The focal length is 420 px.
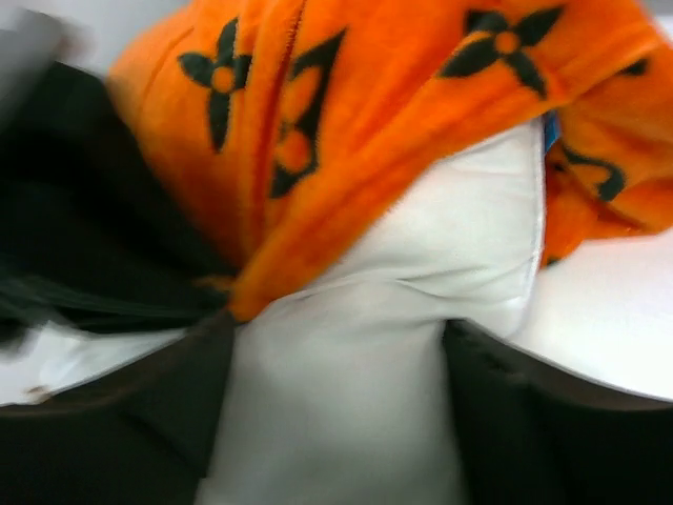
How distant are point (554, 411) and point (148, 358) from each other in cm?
8.8

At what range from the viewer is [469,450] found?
11.4 centimetres

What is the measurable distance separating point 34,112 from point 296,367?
96mm

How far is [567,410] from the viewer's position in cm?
6.5

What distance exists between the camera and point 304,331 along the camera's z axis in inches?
5.27

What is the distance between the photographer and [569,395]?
0.239 feet

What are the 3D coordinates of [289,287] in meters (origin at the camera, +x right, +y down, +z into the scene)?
(-0.016, 0.011, 0.134)

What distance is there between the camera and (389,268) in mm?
130

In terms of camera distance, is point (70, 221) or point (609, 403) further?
point (70, 221)

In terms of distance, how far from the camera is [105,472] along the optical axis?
6.6 cm

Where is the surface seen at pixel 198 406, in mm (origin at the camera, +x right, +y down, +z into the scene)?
(-37, 40, 108)

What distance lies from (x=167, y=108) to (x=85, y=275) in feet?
0.173

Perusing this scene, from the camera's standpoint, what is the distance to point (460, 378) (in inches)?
4.81

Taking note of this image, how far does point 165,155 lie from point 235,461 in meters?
0.096

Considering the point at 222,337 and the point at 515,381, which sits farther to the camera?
the point at 222,337

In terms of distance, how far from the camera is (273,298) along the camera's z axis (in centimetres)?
13.8
